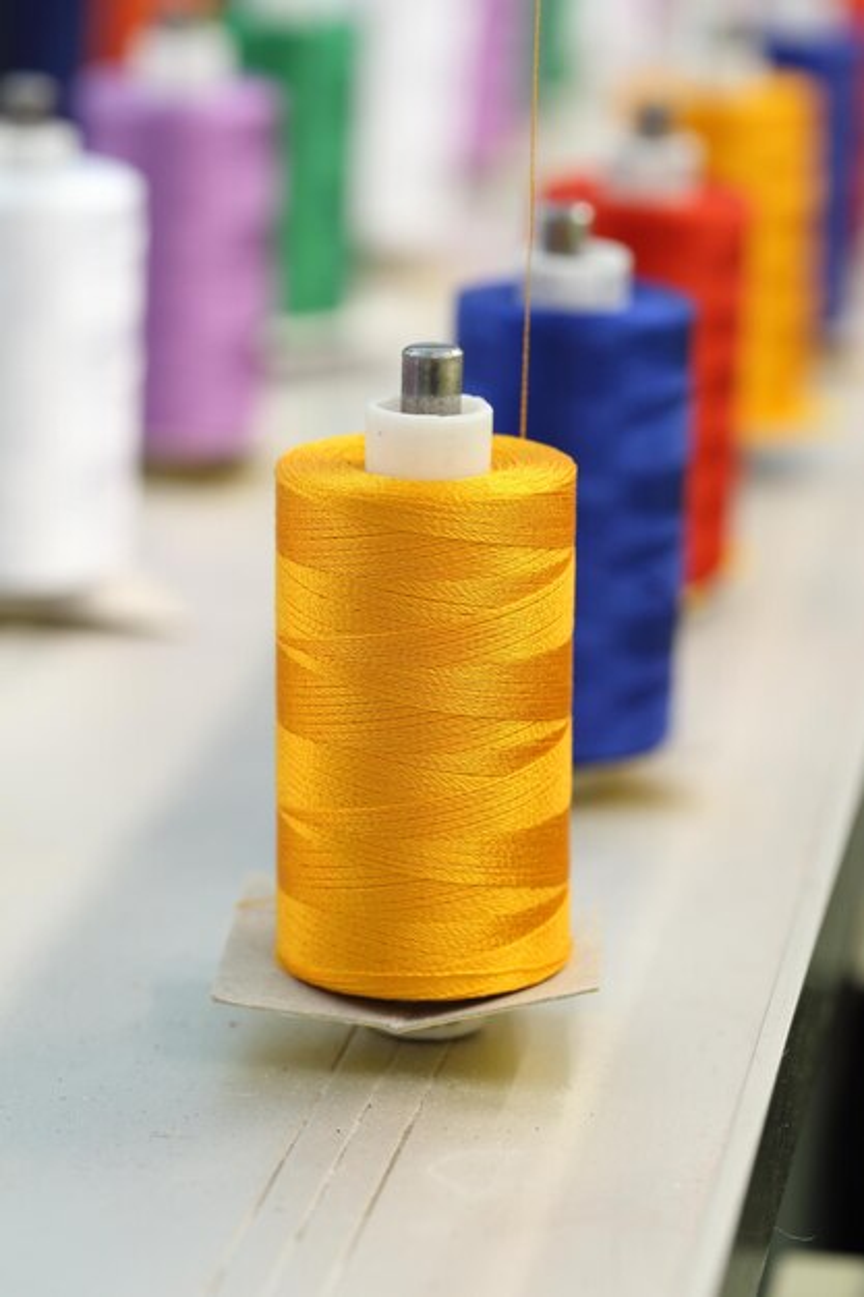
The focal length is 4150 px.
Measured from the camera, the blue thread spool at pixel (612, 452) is 90.0 cm away.
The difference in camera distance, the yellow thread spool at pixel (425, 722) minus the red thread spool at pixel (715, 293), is -29.7 cm.
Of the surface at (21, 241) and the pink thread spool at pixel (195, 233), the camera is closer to the surface at (21, 241).
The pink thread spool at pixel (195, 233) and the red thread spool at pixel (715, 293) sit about 18.1 cm from each other.
